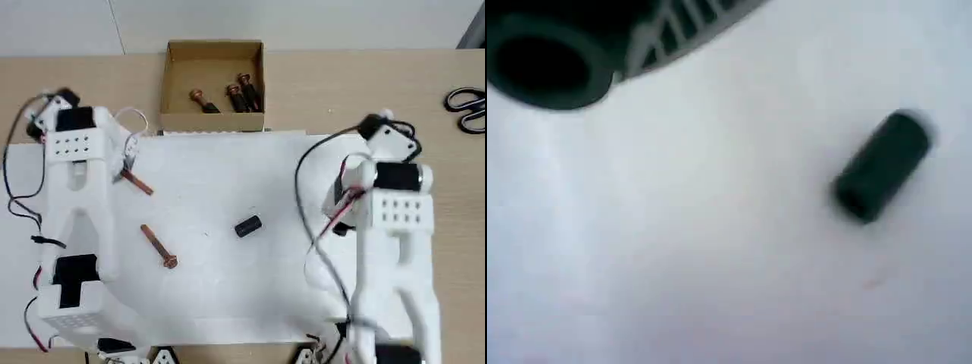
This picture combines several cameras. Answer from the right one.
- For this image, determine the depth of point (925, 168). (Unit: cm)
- 20.5 centimetres
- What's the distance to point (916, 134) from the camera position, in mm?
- 185 millimetres
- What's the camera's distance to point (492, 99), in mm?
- 225 millimetres
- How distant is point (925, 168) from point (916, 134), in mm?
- 31 millimetres
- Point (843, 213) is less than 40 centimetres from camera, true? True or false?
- True
